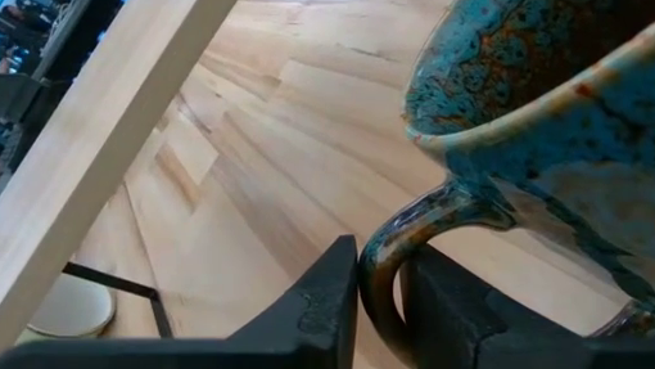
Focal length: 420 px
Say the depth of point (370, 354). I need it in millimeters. 208 millimeters
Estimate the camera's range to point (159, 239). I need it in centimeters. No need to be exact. 45 centimeters
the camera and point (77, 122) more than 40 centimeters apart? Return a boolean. false
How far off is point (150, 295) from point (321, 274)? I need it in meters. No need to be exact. 0.37 meters
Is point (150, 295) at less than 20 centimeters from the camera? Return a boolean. false
